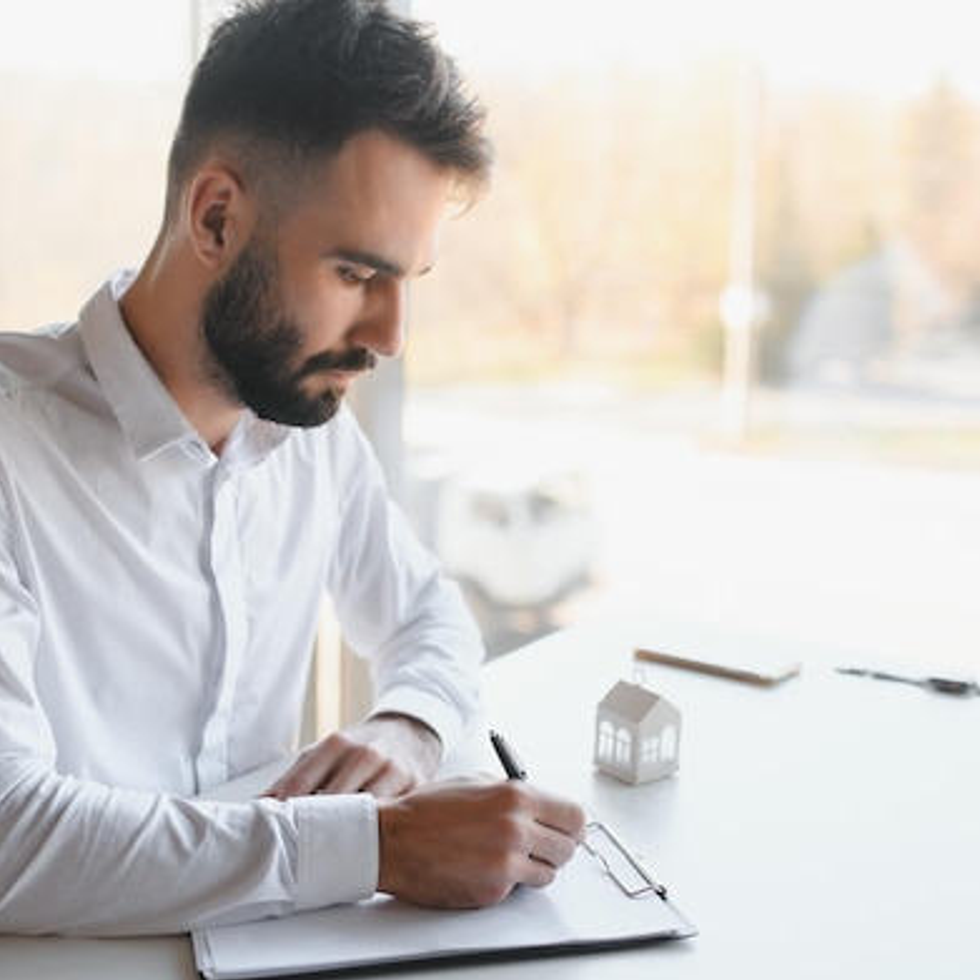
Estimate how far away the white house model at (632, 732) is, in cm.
138.1
